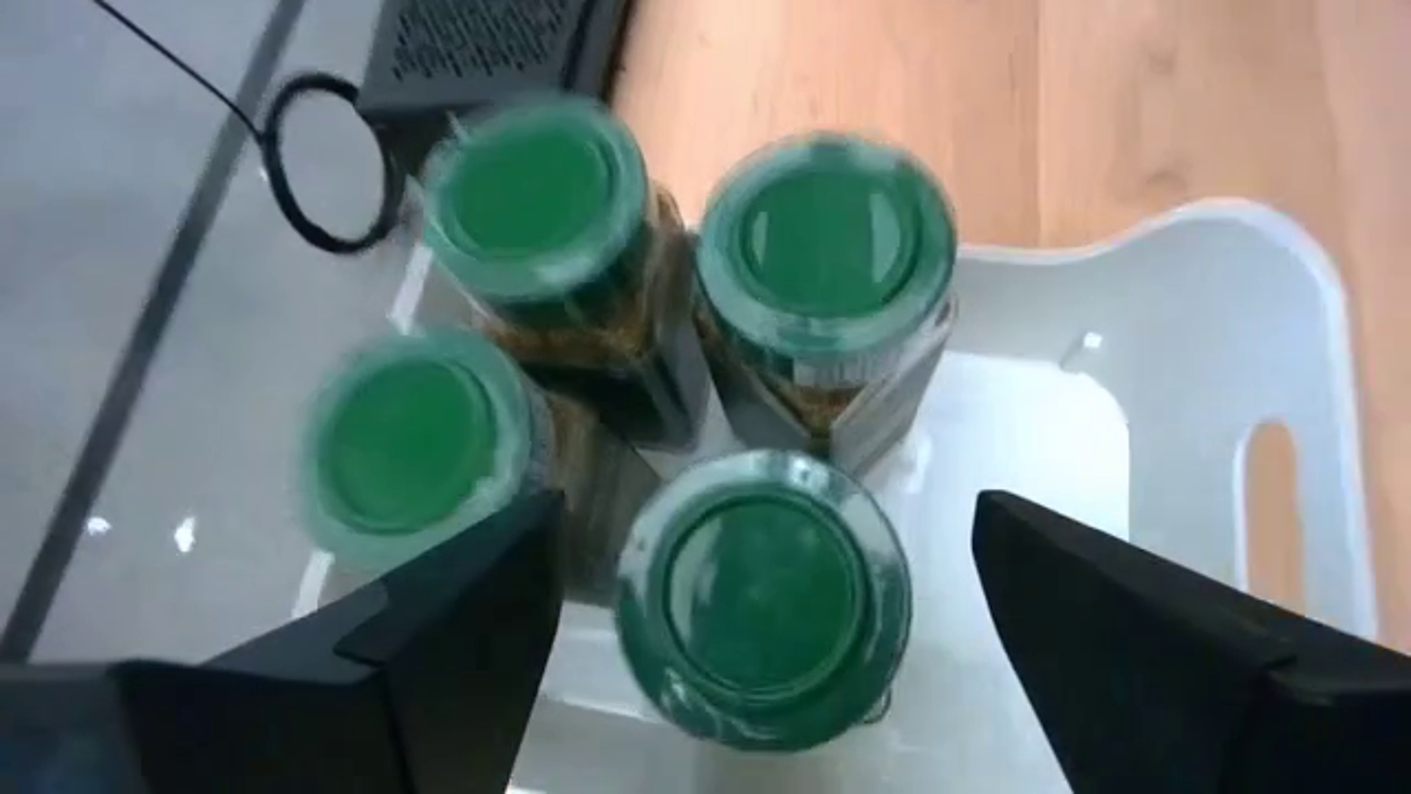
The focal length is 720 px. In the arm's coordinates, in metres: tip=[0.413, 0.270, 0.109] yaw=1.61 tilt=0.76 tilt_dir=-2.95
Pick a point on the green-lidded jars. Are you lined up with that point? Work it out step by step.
Green-lidded jars: pixel (759, 578)
Going straight down, the gripper lands at: (777, 529)
Error right in the picture ≈ -0.003 m
Error up in the picture ≈ -0.009 m
Picture right, in the arm's axes = (cos(yaw), sin(yaw)) = (cos(1.61), sin(1.61)) = (-0.039, 0.999)
Picture up, in the arm's axes = (-sin(yaw), cos(yaw)) = (-0.999, -0.039)
Move = error right · picture right + error up · picture up = -0.003 · (-0.039, 0.999) + (-0.009) · (-0.999, -0.039) = (0.009, -0.003) m
Goal = tip + move = (0.413, 0.270) + (0.009, -0.003) = (0.422, 0.267) m
Length of the move = √(0.009² + (-0.003)²) = 0.009 m
Lined up (within 0.02 m)? 0.009 < 0.02, so yes
